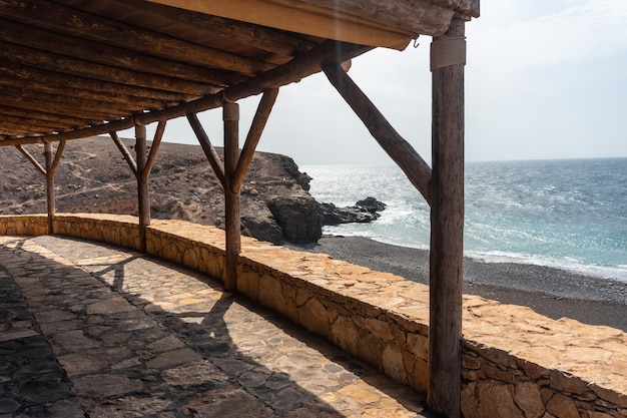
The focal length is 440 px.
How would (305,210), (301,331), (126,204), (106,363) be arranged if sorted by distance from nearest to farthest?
(106,363)
(301,331)
(126,204)
(305,210)

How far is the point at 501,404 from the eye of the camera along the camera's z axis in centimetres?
254

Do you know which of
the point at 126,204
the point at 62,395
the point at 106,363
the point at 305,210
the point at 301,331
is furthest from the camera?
the point at 305,210

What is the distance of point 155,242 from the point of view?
311 inches

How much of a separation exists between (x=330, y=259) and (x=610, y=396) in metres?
3.49

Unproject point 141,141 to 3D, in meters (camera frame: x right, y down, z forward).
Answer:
(-3.10, -1.21, 8.00)

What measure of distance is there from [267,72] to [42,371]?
332 centimetres

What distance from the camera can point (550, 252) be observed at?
24766 mm

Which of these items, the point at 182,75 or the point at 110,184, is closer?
the point at 182,75

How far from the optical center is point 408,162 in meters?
2.90

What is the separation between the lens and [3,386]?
10.1 feet

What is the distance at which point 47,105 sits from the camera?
245 inches

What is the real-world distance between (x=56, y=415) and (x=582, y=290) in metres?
17.4

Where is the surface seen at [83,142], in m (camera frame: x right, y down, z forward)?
(-13.02, -3.74, 25.08)

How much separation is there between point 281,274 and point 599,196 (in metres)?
52.5

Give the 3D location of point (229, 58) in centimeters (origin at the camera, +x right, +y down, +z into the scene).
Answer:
(-81, -145, 427)

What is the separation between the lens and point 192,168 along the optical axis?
76.9 feet

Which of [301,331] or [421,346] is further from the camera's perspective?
[301,331]

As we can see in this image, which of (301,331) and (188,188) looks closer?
(301,331)

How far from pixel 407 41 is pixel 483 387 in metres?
2.29

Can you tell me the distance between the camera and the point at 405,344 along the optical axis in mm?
3236

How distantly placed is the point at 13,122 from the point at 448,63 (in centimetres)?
784

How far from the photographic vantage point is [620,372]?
7.28 feet
